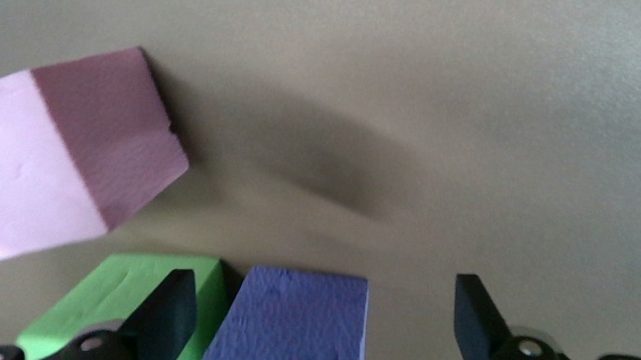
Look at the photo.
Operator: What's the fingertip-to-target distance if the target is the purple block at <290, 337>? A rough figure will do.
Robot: 30 millimetres
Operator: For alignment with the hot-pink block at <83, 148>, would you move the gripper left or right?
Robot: left
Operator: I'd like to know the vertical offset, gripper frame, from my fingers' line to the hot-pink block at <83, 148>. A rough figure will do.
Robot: up by 57 millimetres
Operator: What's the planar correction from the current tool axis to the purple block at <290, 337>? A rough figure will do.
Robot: left by 15 millimetres, down by 23 millimetres
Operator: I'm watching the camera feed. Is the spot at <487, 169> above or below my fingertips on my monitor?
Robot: above
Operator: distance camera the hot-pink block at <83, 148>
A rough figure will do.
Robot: 149 millimetres
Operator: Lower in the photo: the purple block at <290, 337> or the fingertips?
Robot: the purple block at <290, 337>
